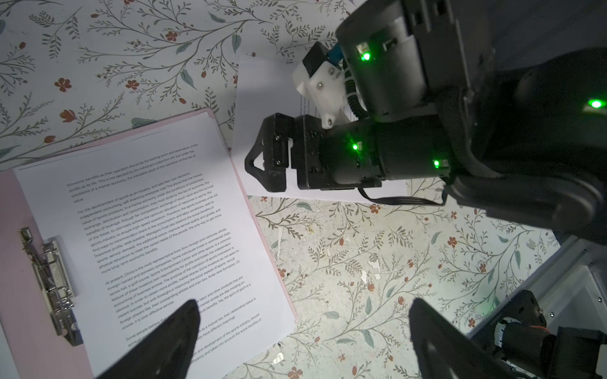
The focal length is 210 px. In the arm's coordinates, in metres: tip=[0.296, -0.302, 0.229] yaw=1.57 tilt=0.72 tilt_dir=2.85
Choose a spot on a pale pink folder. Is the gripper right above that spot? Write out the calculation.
Pale pink folder: at (64, 363)
Going straight down, the gripper lands at: (263, 263)
Error right in the image: about -0.206 m
Error up in the image: about -0.089 m
Image right, in the arm's axes = (cos(yaw), sin(yaw)) = (cos(1.57), sin(1.57)) = (0.001, 1.000)
Image up, in the arm's axes = (-sin(yaw), cos(yaw)) = (-1.000, 0.001)
Move = error right * image right + error up * image up = -0.206 * (0.001, 1.000) + (-0.089) * (-1.000, 0.001) = (0.089, -0.206) m
Goal = tip + move = (0.296, -0.302) + (0.089, -0.206) = (0.385, -0.508) m
Length of the move = sqrt(0.089^2 + (-0.206)^2) = 0.224 m
Lined up (within 0.02 m)? 0.224 >= 0.02, so no
